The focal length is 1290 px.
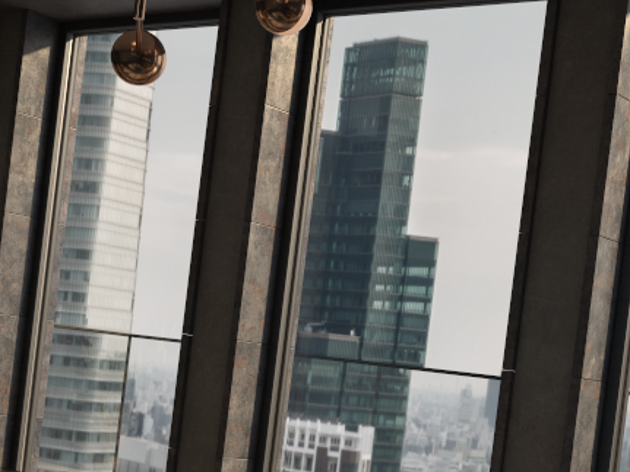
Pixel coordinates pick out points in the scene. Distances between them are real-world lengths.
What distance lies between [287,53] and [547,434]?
2.49 meters

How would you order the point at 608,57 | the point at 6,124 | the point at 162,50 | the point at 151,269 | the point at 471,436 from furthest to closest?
1. the point at 6,124
2. the point at 151,269
3. the point at 471,436
4. the point at 608,57
5. the point at 162,50

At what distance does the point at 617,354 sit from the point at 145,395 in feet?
9.41

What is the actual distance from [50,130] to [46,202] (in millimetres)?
436

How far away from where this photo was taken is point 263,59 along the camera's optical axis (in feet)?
21.9

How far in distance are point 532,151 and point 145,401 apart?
2794 mm

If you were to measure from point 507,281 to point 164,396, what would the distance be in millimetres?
2215

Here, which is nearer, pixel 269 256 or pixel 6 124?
pixel 269 256

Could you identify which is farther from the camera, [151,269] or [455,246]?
[151,269]

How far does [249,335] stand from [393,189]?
1045 millimetres

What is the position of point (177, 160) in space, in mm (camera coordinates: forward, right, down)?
(7370, -769, -418)

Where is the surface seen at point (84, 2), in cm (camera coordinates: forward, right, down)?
(755, -130, -131)

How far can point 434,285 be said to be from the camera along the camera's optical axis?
6211 millimetres

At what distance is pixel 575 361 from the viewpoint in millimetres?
5381

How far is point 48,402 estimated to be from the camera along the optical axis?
25.3ft

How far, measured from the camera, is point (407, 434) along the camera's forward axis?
617 cm

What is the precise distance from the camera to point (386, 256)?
6407mm

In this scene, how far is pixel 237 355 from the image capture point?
21.4 feet

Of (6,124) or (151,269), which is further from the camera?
(6,124)

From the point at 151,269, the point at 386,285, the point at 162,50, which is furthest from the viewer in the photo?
the point at 151,269

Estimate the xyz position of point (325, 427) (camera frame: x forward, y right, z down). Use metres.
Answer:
(6.47, 0.05, 0.97)

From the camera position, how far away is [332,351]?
257 inches

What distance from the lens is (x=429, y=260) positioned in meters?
6.25
